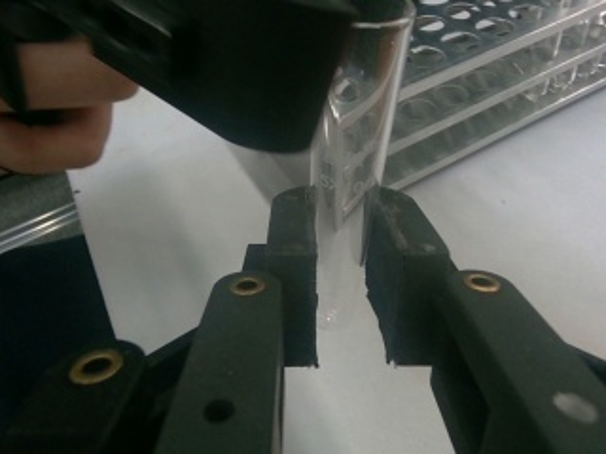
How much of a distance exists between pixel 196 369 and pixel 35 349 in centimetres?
24.7

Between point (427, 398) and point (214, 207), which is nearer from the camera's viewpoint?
point (427, 398)

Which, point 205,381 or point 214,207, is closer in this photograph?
point 205,381

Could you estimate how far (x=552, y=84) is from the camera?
253 mm

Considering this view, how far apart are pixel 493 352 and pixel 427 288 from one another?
0.071 feet

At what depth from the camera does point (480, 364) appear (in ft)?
0.191

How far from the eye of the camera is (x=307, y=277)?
0.247ft

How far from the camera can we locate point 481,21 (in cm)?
21.2

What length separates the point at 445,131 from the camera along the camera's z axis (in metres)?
0.229

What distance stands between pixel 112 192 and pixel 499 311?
0.852 feet

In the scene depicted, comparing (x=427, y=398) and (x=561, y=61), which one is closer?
(x=427, y=398)

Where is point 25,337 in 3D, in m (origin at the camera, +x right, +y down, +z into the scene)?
(-0.168, 0.067, 0.251)

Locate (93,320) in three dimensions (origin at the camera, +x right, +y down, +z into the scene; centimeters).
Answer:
(-12.7, 5.7, 25.2)

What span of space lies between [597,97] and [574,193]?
0.329 ft

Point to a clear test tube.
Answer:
(355, 142)

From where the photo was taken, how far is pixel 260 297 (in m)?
0.068

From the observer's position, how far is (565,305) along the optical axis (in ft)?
0.604

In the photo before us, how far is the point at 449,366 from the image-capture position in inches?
2.85
